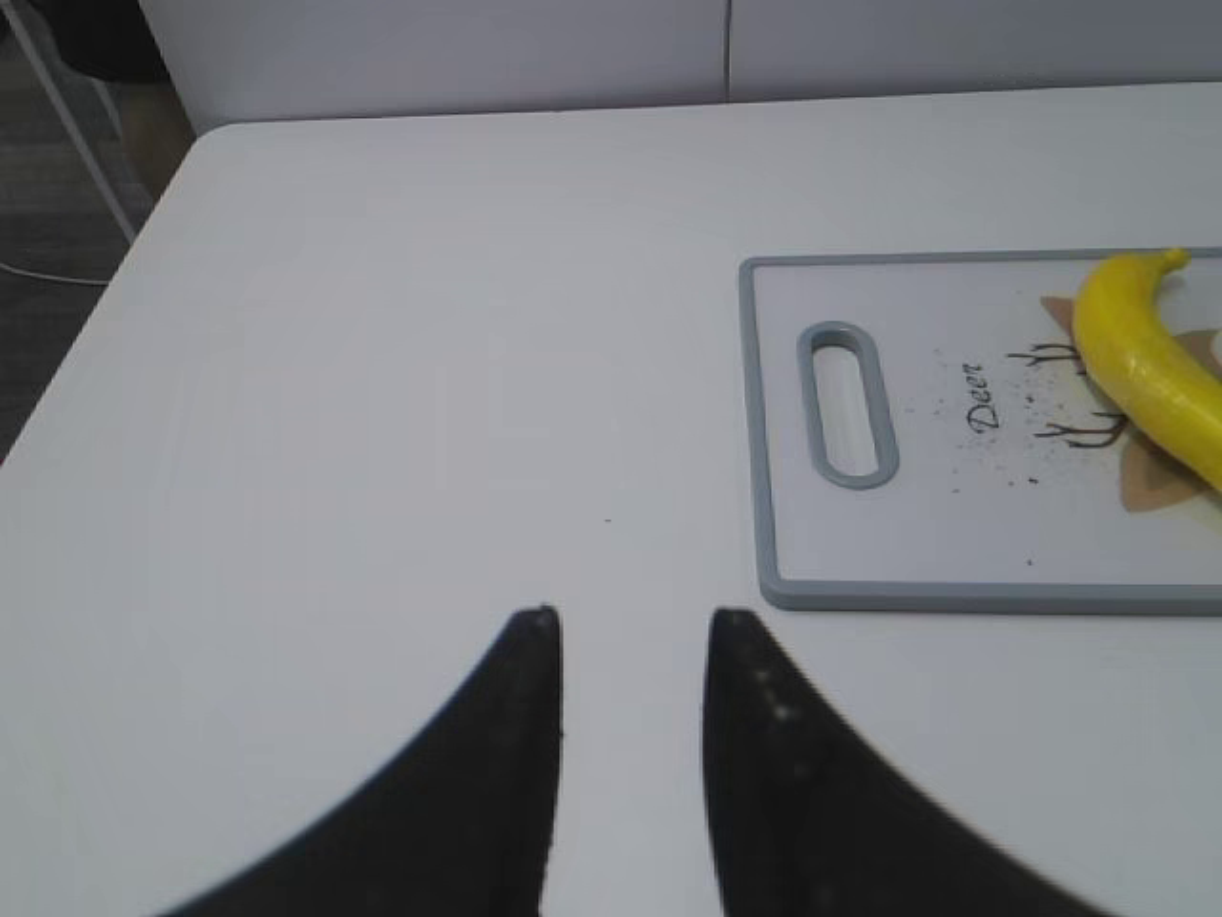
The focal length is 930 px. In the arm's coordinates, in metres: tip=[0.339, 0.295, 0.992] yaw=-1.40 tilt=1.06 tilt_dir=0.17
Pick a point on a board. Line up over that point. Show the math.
Board: pixel (917, 583)
Going straight down, the gripper lands: below the image
Gap right in the image ≈ 0.121 m
Gap up in the image ≈ 0.153 m
Image right, in the arm's axes = (cos(yaw), sin(yaw)) = (cos(-1.40), sin(-1.40)) = (0.170, -0.985)
Image up, in the arm's axes = (-sin(yaw), cos(yaw)) = (0.985, 0.170)
Move = gap right × image right + gap up × image up = 0.121 × (0.170, -0.985) + 0.153 × (0.985, 0.170) = (0.171, -0.093) m
Goal = tip + move = (0.339, 0.295) + (0.171, -0.093) = (0.510, 0.202) m
Length of the move = √(0.171² + (-0.093)²) = 0.195 m
Already lined up (within 0.02 m)? 0.195 ≥ 0.02, so no
